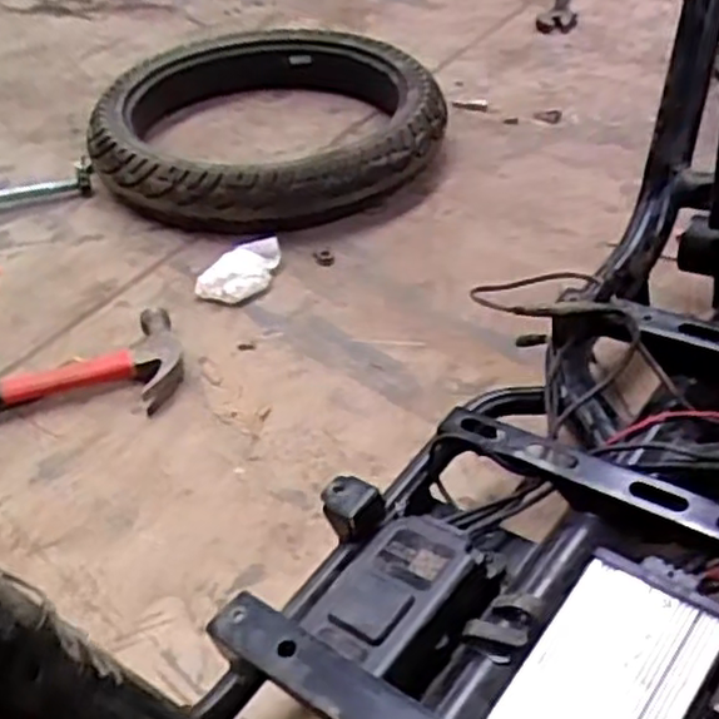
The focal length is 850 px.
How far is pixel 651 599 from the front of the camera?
388 mm

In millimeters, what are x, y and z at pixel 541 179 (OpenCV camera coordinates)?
(190, -187, 907)

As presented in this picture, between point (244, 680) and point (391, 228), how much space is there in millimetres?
514

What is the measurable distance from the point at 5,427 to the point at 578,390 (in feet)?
1.362

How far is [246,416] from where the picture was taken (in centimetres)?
63.6

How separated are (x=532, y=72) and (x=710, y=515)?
2.831ft

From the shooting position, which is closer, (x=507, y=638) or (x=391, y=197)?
(x=507, y=638)

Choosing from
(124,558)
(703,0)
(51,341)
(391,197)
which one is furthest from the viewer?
(391,197)

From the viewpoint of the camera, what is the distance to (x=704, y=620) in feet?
1.244

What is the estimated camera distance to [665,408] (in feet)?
1.657

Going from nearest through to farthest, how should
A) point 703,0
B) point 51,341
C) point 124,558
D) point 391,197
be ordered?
point 124,558 → point 703,0 → point 51,341 → point 391,197

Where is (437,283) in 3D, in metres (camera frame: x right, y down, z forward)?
(0.069, -0.066, 0.754)

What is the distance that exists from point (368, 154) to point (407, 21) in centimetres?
57.1

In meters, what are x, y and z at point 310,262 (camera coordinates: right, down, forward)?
(-0.046, -0.089, 0.783)

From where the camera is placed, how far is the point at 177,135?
37.53 inches

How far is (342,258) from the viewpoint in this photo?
0.784m

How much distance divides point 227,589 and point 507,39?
38.64 inches

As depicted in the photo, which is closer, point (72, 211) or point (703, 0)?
point (703, 0)

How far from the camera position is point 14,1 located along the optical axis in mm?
1271

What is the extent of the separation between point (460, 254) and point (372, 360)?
16.4 cm

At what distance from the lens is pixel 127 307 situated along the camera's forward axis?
2.420ft

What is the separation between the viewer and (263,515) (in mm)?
563

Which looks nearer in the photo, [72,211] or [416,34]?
[72,211]
